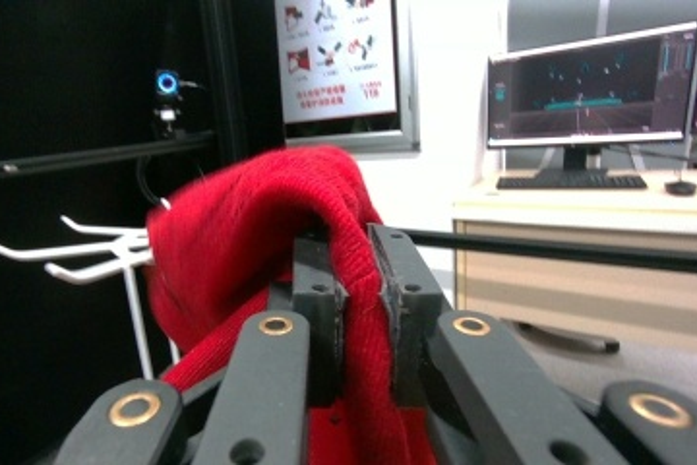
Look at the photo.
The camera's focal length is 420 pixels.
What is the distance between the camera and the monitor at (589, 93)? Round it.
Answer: 146 centimeters
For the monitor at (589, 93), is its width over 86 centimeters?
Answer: no
